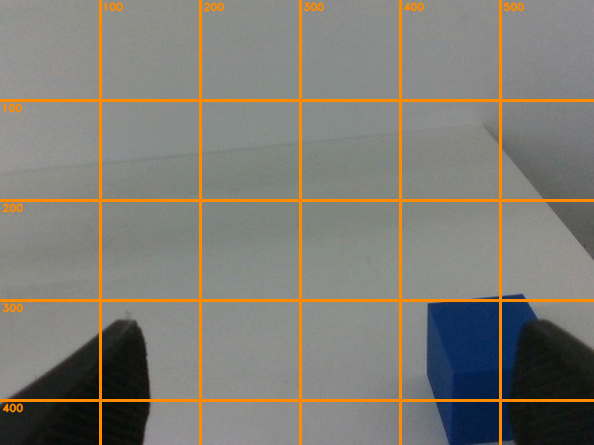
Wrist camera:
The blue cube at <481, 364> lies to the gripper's right.
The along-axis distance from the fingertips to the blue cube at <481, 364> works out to 12.8 centimetres.
